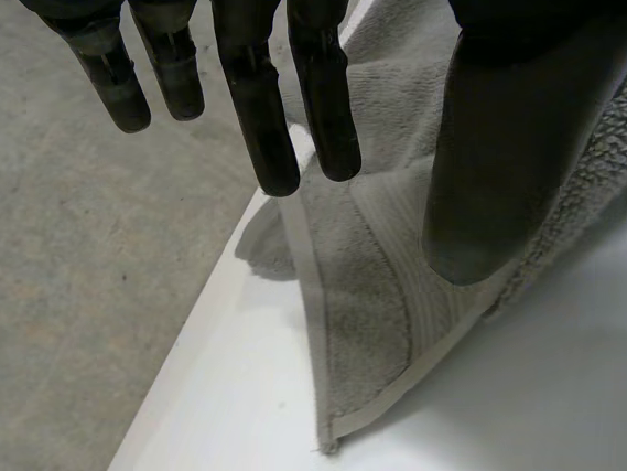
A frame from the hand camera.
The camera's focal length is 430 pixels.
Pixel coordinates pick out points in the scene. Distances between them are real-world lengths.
1. Compute the norm of the vector from the spot at (26, 306) to the spot at (136, 171).
214mm.
2. Find the depth of the spot at (183, 348).
519mm.
3. Guess how far the spot at (136, 171) is from the lens.
588mm.
4. In this picture, how far from the camera is the spot at (222, 280)?
539mm.
5. From the camera, how far is the spot at (61, 269)?
540mm.
6. What distance is the spot at (26, 306) from the camera at?
522mm.
7. is the spot at (75, 453) more distant from the lens than the spot at (277, 60)
No.
8. Give an estimate of the distance between the spot at (75, 453) and the spot at (61, 269).
232mm.
